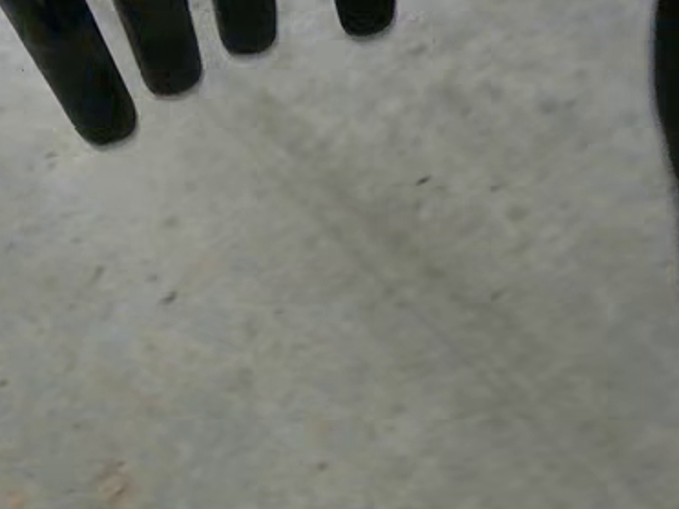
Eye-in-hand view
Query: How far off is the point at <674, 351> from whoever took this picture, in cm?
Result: 52.7 centimetres.
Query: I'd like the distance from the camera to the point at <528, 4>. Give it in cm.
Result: 64.4 centimetres.
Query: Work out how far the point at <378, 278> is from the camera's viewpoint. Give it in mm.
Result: 551 millimetres.
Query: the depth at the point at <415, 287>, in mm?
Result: 548 millimetres.
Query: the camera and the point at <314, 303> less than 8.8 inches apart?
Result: No.
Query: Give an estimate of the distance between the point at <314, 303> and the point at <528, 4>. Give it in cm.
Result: 33.9 centimetres.
